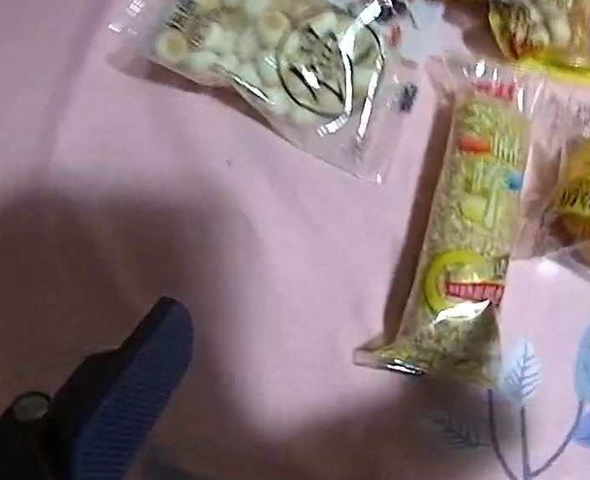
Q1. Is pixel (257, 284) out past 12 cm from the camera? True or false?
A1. true

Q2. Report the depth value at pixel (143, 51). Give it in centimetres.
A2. 18.3

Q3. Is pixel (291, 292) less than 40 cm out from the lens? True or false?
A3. true

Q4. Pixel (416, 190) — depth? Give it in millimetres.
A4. 185

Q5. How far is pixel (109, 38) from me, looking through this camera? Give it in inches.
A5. 8.6

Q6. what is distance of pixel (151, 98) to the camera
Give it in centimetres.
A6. 20.7

